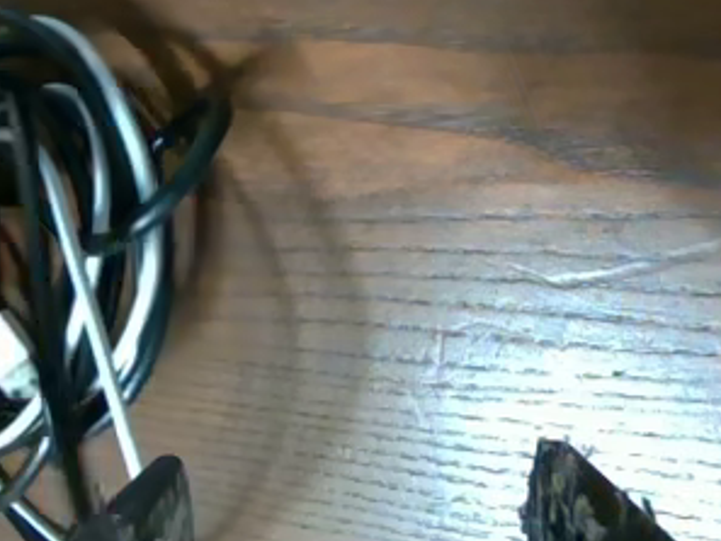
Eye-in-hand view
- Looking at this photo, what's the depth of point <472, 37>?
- approx. 13.8 cm
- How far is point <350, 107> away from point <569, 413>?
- approx. 7.1 cm
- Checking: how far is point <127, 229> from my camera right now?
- approx. 15.6 cm
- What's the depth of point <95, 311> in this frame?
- approx. 16.2 cm
